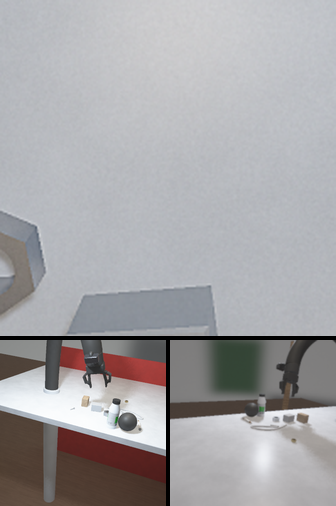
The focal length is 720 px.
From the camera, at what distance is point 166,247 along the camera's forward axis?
0.258 m

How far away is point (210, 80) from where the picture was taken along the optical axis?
0.241 meters

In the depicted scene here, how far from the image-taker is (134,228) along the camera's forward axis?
0.257 m

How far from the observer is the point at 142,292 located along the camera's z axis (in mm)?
260
